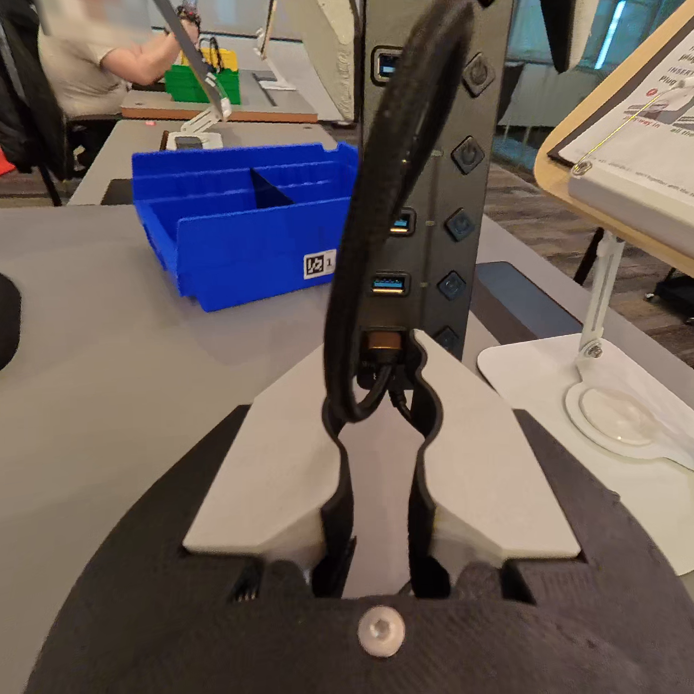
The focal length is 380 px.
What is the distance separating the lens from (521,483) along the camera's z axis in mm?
70

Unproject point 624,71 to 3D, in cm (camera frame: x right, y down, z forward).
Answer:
(21.5, -21.0, 28.8)

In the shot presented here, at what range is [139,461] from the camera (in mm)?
275

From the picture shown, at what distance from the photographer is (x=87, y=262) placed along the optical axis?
1.609 ft

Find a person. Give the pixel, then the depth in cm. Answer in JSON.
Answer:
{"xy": [92, 63], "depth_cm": 184.3}

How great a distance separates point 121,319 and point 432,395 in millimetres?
395

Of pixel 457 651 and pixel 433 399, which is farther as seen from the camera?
pixel 433 399

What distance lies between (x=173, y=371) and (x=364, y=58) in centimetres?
29.5

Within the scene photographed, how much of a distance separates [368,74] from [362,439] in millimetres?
231

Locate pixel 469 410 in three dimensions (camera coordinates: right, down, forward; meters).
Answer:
(0.031, 0.016, 0.090)

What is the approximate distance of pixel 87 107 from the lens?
6.360 ft

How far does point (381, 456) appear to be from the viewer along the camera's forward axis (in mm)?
280

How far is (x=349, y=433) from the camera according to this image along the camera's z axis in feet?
0.973

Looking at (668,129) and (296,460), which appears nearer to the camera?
(296,460)

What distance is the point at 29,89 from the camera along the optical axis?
5.665ft

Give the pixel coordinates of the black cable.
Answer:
(392,191)

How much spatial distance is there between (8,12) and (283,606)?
8.390ft

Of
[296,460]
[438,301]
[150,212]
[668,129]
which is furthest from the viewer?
[150,212]

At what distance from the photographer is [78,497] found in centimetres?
25.4
